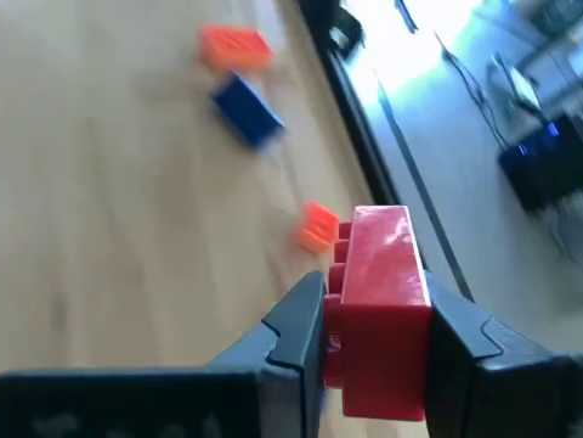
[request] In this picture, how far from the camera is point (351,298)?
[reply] 0.084 meters
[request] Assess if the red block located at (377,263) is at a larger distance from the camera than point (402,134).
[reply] no
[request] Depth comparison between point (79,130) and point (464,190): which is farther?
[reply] point (464,190)
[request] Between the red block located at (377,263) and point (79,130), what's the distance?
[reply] 0.270 meters
